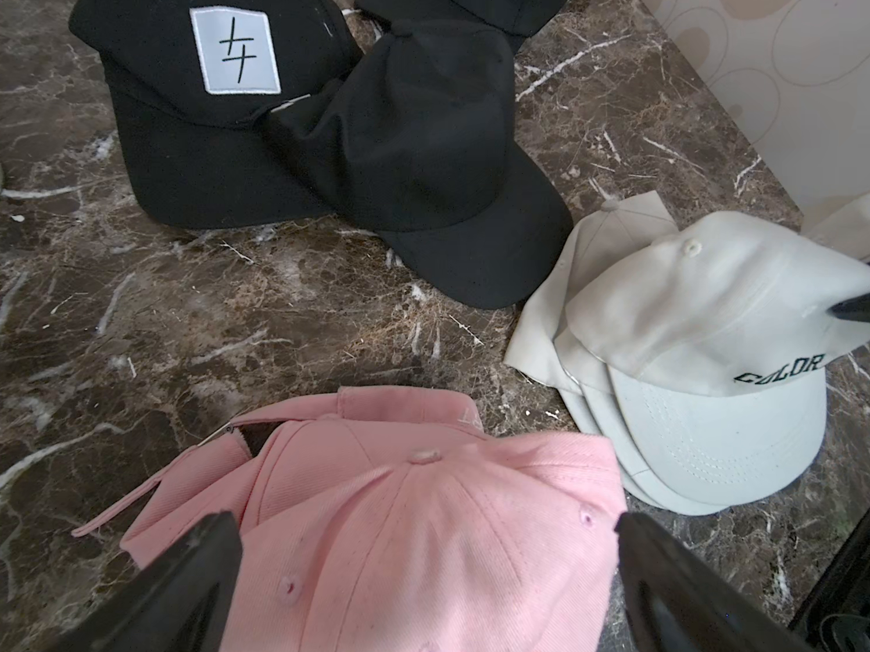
Query: How much should the hand move up or down, in its own frame, to line up with the tag at 229,31? (Unit: millimeters)
Result: up: 126
Query: left or right for the tag at 229,31
Result: left
Query: How far does the camera sit from the tag at 229,31? (Unit: millimeters)
Result: 262
Query: If the end effector travels 40 mm straight along where it's pointed, does it stop short of the pink cap at 431,539?
Result: no
